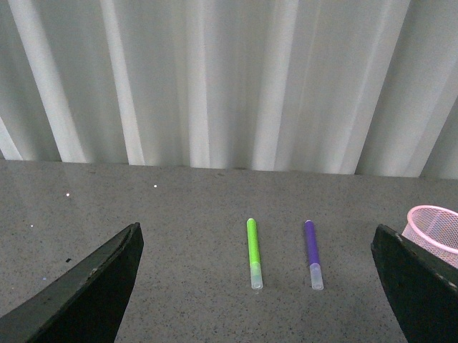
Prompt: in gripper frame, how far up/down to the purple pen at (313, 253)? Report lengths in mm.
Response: The gripper should go 257 millimetres down.

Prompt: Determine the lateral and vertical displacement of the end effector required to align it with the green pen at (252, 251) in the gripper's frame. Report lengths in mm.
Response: Shift 29 millimetres to the right and 252 millimetres down.

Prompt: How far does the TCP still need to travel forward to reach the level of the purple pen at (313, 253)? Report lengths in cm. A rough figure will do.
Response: 25 centimetres forward.

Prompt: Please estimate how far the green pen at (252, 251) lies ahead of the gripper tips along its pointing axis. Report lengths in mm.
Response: About 244 millimetres, forward only.

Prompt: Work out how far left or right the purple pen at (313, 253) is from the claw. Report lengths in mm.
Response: Roughly 123 millimetres to the right.

